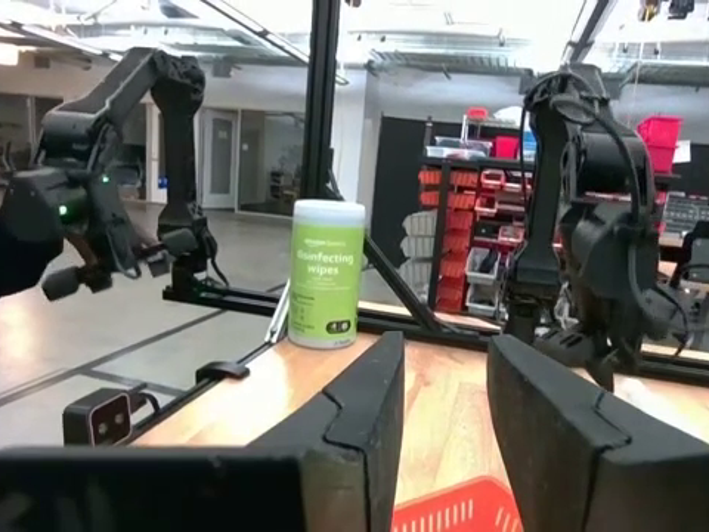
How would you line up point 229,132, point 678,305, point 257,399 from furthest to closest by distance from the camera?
1. point 229,132
2. point 257,399
3. point 678,305

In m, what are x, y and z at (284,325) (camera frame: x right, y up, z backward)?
(-0.106, -0.092, -0.750)

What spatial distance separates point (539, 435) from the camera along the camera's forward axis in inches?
2.88

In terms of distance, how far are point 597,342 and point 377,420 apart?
47.9cm

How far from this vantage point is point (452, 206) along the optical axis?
9.001ft

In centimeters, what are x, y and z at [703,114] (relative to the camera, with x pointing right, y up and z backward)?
(321.5, 139.8, -412.0)

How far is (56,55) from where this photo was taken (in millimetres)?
5566

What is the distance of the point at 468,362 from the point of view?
703mm

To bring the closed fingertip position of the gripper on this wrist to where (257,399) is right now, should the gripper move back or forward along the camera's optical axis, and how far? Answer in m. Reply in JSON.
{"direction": "forward", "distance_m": 0.446}

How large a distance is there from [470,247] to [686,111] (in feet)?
10.116

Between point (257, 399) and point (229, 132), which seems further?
point (229, 132)

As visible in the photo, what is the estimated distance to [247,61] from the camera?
540.5cm

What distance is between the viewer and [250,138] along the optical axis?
5.487 m

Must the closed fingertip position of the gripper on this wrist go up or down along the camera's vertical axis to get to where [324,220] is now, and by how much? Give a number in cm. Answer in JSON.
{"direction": "up", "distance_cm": 8.1}

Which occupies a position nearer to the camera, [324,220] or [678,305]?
[678,305]

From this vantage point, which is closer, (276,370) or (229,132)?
(276,370)

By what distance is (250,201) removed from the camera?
18.363ft

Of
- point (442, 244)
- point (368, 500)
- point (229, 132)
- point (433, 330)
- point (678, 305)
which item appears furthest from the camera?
point (229, 132)

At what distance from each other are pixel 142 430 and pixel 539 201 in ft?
1.859

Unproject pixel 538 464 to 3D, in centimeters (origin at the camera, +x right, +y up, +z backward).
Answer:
(3.0, -3.2, -7.4)

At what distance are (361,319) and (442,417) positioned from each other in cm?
29.6

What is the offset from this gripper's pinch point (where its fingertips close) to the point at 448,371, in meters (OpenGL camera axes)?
(0.113, -0.130, -0.560)

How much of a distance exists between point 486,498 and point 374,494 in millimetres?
301

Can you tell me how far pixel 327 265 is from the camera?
0.685 meters

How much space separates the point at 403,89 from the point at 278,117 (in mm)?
1439

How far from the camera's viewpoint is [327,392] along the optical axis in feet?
0.245

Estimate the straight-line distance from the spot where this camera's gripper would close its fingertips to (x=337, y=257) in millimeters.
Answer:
579
